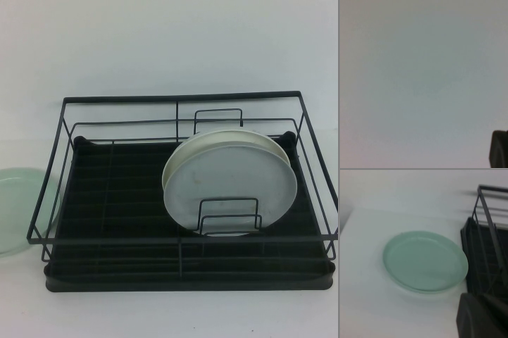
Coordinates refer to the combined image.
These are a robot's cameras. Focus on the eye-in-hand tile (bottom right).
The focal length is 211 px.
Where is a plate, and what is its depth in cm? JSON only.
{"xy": [424, 261], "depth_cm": 49.1}
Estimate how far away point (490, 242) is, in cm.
53.8
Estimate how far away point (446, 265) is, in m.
0.482
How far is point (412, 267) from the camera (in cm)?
47.6
